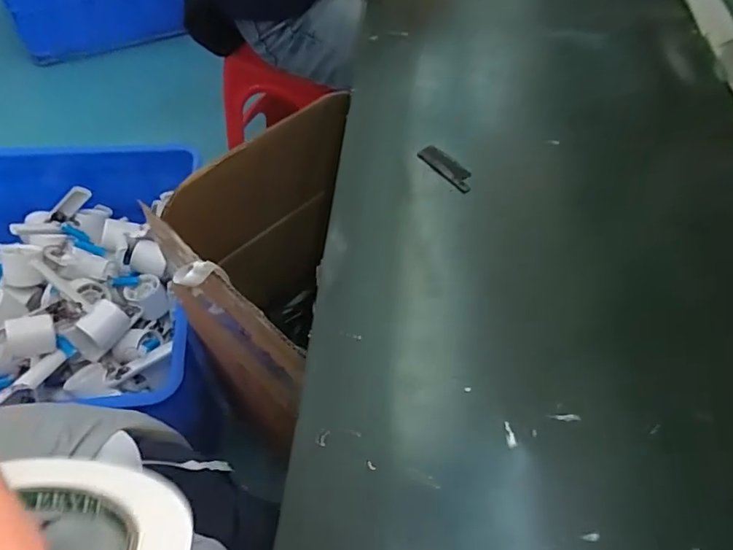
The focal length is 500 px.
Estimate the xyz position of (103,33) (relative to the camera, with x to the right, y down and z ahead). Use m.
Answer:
(-0.804, -0.735, 1.539)

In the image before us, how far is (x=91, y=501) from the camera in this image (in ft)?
0.726

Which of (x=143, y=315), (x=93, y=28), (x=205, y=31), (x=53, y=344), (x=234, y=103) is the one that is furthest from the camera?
(x=93, y=28)

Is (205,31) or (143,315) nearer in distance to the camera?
(143,315)

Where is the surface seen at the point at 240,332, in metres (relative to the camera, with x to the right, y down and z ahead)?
(-0.129, 0.059, 0.513)

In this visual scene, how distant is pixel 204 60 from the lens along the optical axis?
1686 millimetres

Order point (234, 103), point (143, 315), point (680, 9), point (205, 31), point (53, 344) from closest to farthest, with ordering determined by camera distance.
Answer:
1. point (680, 9)
2. point (53, 344)
3. point (143, 315)
4. point (205, 31)
5. point (234, 103)

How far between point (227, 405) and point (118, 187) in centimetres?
47.4

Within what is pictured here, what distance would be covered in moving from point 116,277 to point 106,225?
13.7cm

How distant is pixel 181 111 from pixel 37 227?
120.4 centimetres

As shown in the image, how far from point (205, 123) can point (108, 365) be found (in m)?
1.333

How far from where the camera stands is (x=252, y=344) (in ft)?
1.677

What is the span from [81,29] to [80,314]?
1.195 metres

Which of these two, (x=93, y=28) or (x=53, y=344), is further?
(x=93, y=28)

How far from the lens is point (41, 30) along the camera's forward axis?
5.029 ft

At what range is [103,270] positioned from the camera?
82.3 cm

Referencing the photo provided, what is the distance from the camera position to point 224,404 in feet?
2.915

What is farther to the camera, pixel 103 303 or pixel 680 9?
pixel 103 303

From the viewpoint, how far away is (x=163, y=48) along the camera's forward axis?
5.926ft

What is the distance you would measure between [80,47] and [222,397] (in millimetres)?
1325

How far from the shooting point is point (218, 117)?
1.833 metres

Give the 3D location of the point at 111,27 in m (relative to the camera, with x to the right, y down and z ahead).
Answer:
(-0.777, -0.752, 1.533)

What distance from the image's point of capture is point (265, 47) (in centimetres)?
91.0
